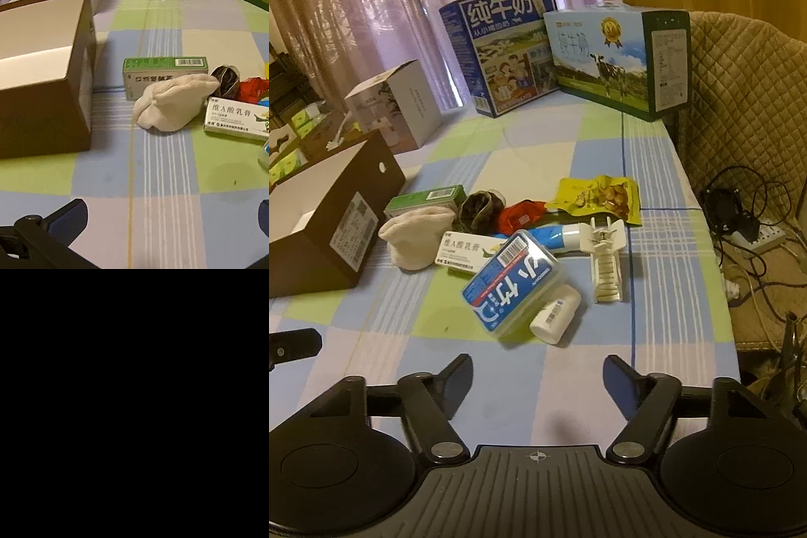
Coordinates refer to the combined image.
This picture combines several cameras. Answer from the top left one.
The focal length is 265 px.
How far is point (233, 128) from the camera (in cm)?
30.9
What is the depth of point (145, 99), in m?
0.307
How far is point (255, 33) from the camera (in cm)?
49.1
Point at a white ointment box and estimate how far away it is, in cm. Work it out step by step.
Pixel: (239, 122)
Edge pixels: (243, 138), (249, 103)
Apparent size = √((249 − 243)² + (138 − 103)²) = 36 px
True size ≈ 4.3 cm
Depth = focal length × true size / apparent size = 265 × 4.3 / 36 = 31.7 cm
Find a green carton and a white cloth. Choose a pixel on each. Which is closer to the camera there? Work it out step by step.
Green carton: at (164, 72), depth ≈ 33.5 cm
White cloth: at (173, 106), depth ≈ 30.2 cm
Comparison: 30.2 < 33.5
Closer to the camera: white cloth
